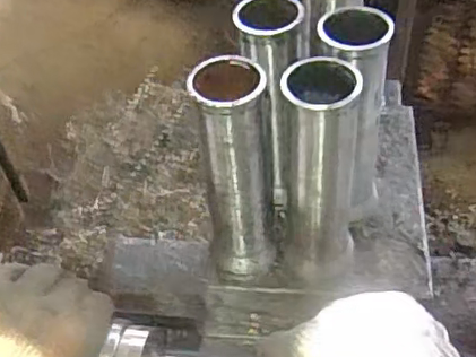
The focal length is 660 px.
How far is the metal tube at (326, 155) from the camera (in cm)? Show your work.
Endpoints: (320, 56), (320, 280)
Physical span: about 16.7 cm
Apparent span = 280 - 56 = 224 px
Depth = focal length * physical span / apparent span = 660 * 16.7 / 224 = 49.2 cm
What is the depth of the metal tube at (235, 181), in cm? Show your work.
Endpoints: (223, 55), (252, 279)
Physical span: about 17.1 cm
Apparent span = sqrt((252 - 223)^2 + (279 - 55)^2) = 226 px
Depth = focal length * physical span / apparent span = 660 * 17.1 / 226 = 49.9 cm
